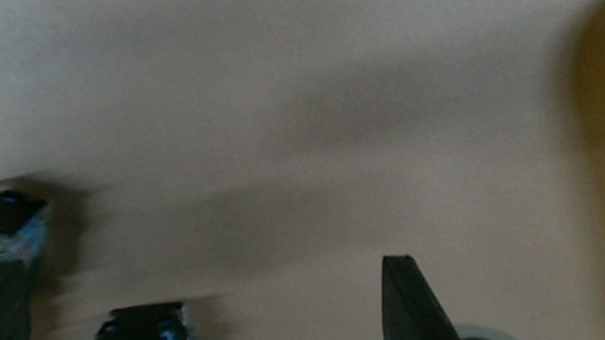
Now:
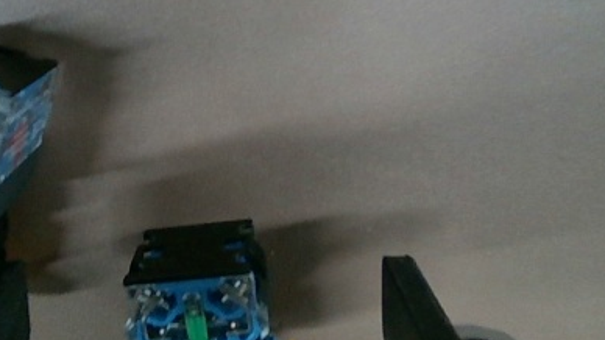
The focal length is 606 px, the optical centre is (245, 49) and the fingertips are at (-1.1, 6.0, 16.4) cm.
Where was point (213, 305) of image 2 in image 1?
out of view
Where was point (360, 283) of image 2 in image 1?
out of view
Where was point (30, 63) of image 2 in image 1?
[29, 205]
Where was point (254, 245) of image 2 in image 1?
[178, 323]
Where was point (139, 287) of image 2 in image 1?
out of view
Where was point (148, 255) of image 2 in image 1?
[109, 329]
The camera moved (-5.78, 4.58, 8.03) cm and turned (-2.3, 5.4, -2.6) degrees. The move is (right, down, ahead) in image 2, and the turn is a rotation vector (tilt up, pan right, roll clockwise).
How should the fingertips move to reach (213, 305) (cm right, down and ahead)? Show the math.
In image 1: out of view, so can't triangulate
Depth ≈ 15.0 cm
Right of the camera = (x - centre x) * depth / focal length = (213 - 245) * 15.0 / 606 = -0.8 cm
Down from the camera = (y - centre y) * depth / focal length = (305 - 49) * 15.0 / 606 = 6.3 cm
From the fingertips = (right, down, depth) - fingertips = (-0.8, 6.3, 15.0) - (-1.1, 6.0, 16.4) = (0.3, 0.3, -1.4) cm
Between the fingers? yes
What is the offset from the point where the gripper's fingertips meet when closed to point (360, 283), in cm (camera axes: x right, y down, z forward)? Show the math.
In image 1: out of view, so can't triangulate
Depth ≈ 17.8 cm
Right of the camera = (x - centre x) * depth / focal length = (360 - 245) * 17.8 / 606 = 3.4 cm
Down from the camera = (y - centre y) * depth / focal length = (283 - 49) * 17.8 / 606 = 6.9 cm
From the fingertips = (right, down, depth) - fingertips = (3.4, 6.9, 17.8) - (-1.1, 6.0, 16.4) = (4.5, 0.9, 1.4) cm
Between the fingers? maybe
